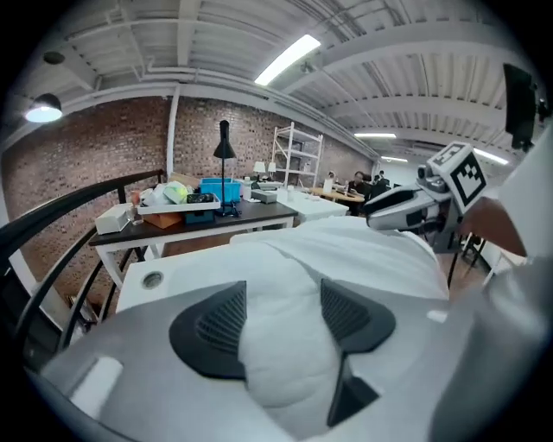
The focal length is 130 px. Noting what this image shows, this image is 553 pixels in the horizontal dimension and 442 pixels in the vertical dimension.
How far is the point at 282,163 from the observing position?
3.130 m

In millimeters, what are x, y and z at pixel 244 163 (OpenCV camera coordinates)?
(-781, -1172, 2663)

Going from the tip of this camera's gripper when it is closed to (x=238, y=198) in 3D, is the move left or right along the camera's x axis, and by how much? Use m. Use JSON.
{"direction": "left", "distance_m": 0.336}

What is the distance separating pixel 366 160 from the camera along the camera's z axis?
5.427m

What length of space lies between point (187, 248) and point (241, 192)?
1.199 m

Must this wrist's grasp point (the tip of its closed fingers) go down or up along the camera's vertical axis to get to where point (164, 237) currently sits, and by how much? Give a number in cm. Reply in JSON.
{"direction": "down", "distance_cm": 4.0}

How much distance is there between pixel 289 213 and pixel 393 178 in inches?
258.12

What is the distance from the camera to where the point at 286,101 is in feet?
7.299

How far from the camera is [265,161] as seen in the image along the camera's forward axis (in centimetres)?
291.5

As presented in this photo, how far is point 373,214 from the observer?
175 millimetres

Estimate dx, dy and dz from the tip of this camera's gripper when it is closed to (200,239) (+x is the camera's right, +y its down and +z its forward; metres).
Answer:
(-1.206, 0.278, 1.656)

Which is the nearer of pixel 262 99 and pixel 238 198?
pixel 238 198

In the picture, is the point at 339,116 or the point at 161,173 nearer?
the point at 161,173

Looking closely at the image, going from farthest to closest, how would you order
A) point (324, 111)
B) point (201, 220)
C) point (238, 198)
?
point (324, 111) → point (238, 198) → point (201, 220)

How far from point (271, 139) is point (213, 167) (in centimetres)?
147.0

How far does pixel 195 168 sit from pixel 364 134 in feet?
14.218

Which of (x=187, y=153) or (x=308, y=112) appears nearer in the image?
(x=187, y=153)

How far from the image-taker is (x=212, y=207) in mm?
581

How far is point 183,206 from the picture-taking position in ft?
1.635

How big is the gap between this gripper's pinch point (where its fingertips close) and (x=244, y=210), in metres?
0.759

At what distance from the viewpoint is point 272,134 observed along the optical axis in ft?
9.034

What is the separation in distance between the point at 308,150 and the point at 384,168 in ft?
13.885

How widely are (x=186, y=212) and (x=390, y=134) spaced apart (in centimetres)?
420.7

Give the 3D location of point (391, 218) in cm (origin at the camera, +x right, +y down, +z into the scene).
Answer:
(15.6, 0.2, 15.0)

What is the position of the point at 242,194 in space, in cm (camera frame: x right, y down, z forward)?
(-31.8, -19.3, 106.8)

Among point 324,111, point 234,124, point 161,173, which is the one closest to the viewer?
point 161,173

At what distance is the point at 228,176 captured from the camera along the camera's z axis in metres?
2.576
